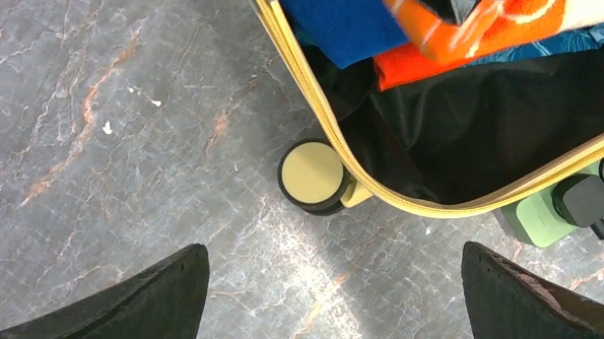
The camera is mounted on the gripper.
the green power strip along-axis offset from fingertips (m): 0.12
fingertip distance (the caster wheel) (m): 0.18
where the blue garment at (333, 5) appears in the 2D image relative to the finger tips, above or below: above
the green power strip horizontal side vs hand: right
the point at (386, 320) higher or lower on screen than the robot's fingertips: lower
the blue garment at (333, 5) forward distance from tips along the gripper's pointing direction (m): 0.20
